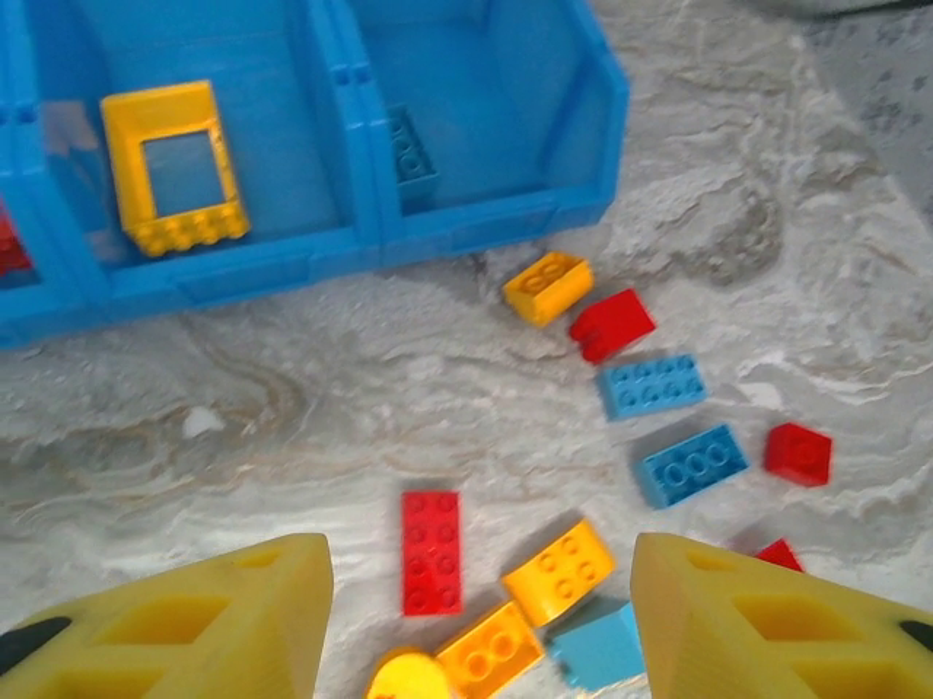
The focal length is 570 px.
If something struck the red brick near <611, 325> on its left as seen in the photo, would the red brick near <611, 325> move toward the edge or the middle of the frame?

the edge

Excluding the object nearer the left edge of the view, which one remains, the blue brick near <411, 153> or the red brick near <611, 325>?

the red brick

